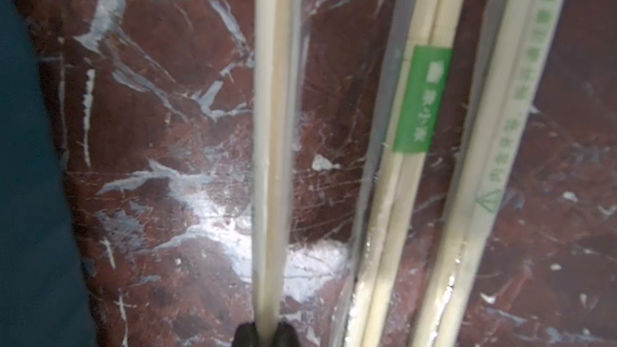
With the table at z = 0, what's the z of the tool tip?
27 millimeters

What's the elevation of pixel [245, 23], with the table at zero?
0 millimeters

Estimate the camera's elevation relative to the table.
102 millimeters

